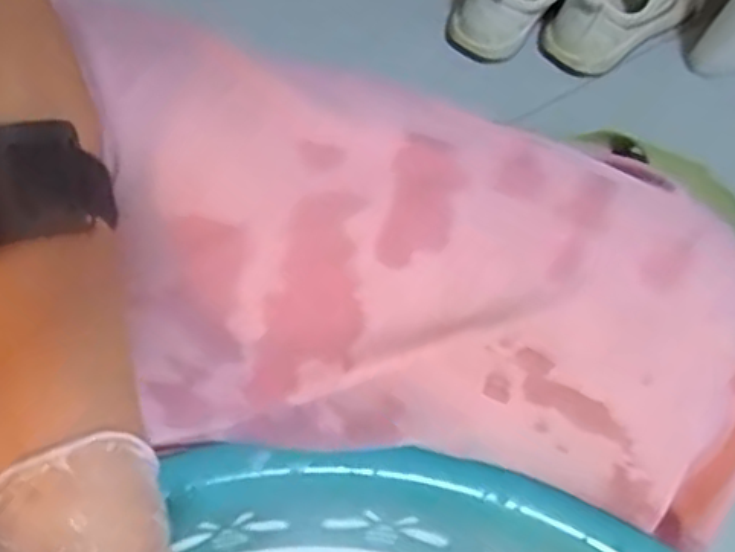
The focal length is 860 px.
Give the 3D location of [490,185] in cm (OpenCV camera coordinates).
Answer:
(3.6, -2.8, 26.7)

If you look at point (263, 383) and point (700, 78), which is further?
point (700, 78)

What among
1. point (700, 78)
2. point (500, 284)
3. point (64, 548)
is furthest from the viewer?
point (700, 78)

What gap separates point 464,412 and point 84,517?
112 mm

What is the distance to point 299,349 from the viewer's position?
0.27 meters

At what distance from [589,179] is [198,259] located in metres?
0.12

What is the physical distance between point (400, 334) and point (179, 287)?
0.08 meters

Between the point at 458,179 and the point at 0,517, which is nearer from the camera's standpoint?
the point at 0,517

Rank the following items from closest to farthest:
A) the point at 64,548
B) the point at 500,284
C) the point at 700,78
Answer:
the point at 64,548 → the point at 500,284 → the point at 700,78

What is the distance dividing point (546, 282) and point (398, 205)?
0.05 m

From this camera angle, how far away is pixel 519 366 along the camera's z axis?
25.8cm

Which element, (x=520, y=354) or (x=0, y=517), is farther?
(x=520, y=354)

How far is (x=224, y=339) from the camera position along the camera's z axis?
11.31 inches

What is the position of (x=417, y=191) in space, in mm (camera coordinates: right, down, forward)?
(15, -26, 267)

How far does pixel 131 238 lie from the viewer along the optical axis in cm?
28.5

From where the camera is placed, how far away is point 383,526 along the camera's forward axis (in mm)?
330

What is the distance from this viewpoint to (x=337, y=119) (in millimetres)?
280

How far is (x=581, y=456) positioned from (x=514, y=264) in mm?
61

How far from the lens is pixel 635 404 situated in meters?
0.26

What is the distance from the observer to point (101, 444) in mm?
237

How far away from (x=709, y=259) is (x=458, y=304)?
0.232 feet

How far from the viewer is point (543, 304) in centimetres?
25.3

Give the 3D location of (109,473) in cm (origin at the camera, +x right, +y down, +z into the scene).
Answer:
(-7.0, 5.4, 23.3)
